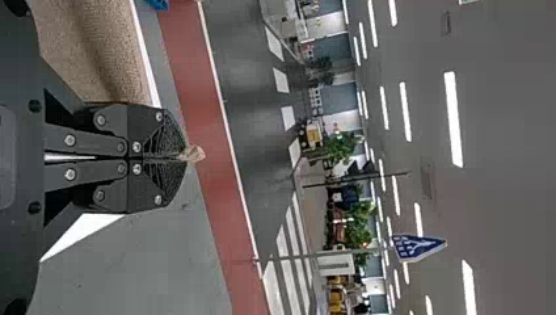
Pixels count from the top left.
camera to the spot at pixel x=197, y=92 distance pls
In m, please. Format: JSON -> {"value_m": 2.607}
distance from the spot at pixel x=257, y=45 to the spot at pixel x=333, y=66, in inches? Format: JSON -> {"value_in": 369.0}
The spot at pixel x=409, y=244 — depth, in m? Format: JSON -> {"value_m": 2.864}
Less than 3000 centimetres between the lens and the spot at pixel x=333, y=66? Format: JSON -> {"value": true}
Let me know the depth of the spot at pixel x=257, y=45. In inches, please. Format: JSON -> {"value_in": 212.1}
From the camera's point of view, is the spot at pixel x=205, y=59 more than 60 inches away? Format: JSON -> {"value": true}
